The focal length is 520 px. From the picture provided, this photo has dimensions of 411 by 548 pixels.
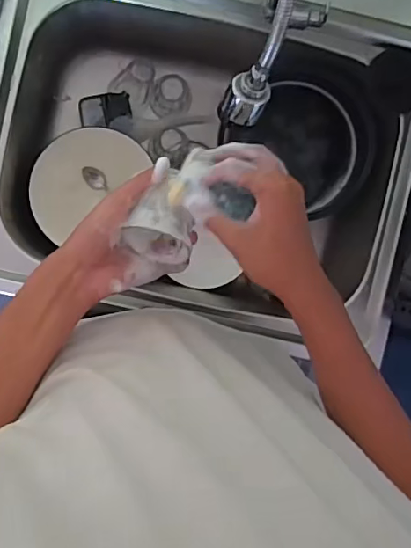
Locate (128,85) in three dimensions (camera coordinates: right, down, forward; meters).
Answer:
(-0.129, -0.315, 0.856)

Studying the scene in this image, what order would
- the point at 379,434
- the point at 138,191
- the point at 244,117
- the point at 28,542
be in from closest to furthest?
the point at 28,542, the point at 379,434, the point at 138,191, the point at 244,117

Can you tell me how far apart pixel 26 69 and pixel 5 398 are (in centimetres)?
49.4

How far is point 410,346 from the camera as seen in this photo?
3.064 ft

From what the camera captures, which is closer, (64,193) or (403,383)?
(64,193)

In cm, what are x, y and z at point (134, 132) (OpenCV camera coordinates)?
(-12.5, -24.7, 89.4)

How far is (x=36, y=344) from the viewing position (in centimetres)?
45.0

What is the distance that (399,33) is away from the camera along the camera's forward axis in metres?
0.768

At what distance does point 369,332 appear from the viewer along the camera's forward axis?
2.559 ft

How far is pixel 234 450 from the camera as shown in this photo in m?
0.327

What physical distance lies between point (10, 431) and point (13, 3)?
585 mm

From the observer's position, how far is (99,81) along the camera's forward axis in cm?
89.0

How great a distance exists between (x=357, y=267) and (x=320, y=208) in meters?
0.112

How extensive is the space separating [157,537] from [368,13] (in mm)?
768

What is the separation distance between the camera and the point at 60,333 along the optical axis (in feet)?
1.530

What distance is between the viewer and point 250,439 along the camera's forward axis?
33.9 centimetres

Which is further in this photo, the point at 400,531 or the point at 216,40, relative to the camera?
the point at 216,40

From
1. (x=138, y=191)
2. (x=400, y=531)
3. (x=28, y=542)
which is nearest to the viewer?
(x=28, y=542)

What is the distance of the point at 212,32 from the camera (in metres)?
0.845

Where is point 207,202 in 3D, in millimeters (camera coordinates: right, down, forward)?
(1, -65, 475)

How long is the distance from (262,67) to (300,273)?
204 mm

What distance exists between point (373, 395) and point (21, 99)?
23.79 inches

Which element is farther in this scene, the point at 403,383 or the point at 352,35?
the point at 403,383
